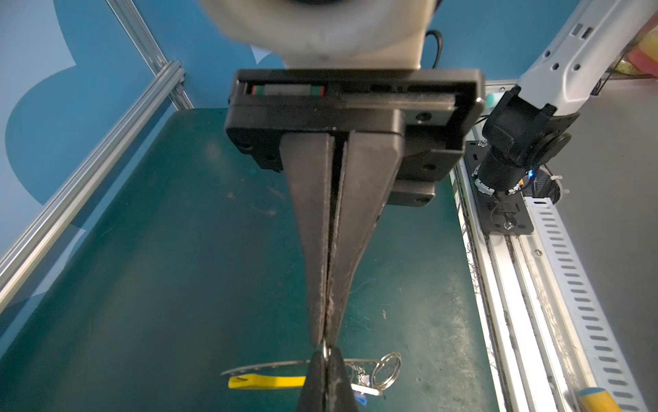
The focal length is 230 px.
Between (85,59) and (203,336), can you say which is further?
(85,59)

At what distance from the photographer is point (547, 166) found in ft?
1.366

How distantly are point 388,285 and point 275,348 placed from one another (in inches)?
7.00

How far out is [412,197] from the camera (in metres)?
0.126

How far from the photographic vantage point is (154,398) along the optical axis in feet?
0.972

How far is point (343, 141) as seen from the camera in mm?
93

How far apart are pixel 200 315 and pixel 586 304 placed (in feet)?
1.750

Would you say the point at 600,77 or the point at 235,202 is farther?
the point at 235,202

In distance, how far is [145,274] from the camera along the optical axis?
0.389 meters

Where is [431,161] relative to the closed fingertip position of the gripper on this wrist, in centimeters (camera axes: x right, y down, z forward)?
(4.8, -7.6, 0.8)

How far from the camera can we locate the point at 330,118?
3.49 inches

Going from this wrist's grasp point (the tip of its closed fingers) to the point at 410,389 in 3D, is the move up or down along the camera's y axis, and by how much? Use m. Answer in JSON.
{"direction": "down", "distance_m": 0.136}

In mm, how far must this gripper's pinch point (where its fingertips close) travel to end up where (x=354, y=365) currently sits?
235

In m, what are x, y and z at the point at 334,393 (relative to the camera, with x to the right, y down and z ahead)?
(0.003, 0.048, 0.070)

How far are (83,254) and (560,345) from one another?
0.752 metres

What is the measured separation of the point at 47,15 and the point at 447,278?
75.7cm

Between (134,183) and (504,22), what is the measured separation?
0.832 meters

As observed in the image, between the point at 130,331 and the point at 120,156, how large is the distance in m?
0.330

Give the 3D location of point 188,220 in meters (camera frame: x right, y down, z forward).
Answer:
(-0.258, -0.003, 0.437)

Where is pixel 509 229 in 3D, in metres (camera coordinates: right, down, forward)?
(0.282, 0.010, 0.351)

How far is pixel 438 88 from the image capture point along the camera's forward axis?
0.292 ft

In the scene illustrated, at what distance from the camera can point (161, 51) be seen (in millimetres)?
548

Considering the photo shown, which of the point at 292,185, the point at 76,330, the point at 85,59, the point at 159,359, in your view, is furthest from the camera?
the point at 85,59

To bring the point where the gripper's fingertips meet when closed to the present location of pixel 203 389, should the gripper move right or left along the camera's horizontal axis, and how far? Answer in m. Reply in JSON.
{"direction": "left", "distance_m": 0.156}

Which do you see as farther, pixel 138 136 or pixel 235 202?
pixel 138 136

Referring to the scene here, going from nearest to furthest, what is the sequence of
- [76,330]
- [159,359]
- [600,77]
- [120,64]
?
[600,77] < [159,359] < [76,330] < [120,64]

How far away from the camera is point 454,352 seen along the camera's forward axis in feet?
0.953
